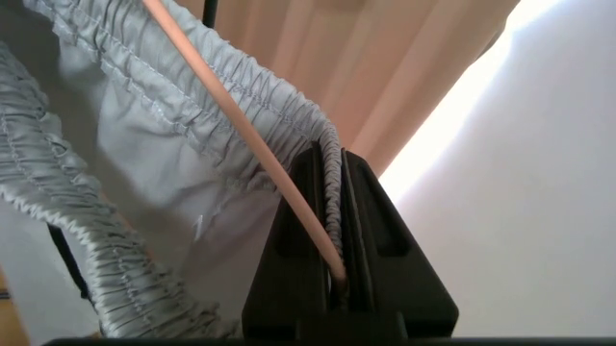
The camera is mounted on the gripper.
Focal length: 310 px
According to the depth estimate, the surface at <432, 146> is 101.6 cm from the camera.
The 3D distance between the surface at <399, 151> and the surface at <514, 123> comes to 41.6 cm.
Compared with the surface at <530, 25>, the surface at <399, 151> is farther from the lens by 39.4 cm.
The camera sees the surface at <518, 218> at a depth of 76.7 cm.
